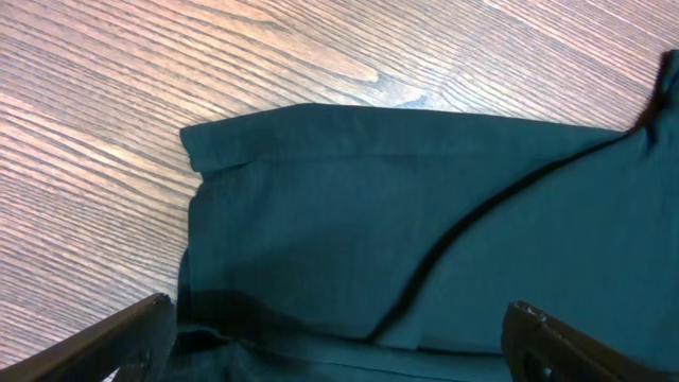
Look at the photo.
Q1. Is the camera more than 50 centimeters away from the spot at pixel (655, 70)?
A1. nope

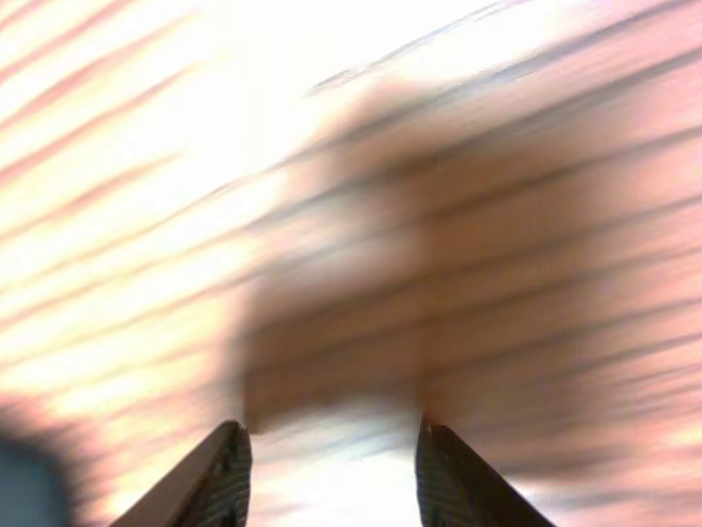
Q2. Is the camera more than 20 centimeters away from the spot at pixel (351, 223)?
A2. nope

